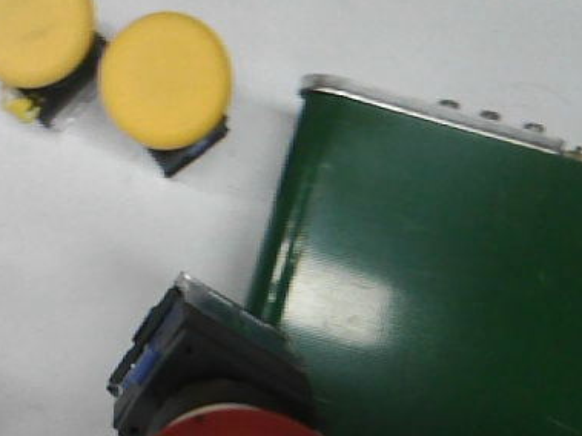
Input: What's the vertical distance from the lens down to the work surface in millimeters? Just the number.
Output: 302
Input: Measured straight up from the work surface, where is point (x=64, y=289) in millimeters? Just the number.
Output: 0
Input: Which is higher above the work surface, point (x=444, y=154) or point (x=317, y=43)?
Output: point (x=444, y=154)
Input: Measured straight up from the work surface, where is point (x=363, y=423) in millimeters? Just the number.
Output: 69
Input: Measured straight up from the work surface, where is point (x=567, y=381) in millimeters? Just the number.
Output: 69
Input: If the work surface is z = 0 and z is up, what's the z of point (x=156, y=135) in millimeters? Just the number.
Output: 73
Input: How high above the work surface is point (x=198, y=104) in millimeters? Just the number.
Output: 74
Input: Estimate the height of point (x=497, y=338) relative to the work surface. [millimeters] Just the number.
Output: 69
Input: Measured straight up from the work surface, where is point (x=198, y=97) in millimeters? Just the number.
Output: 74
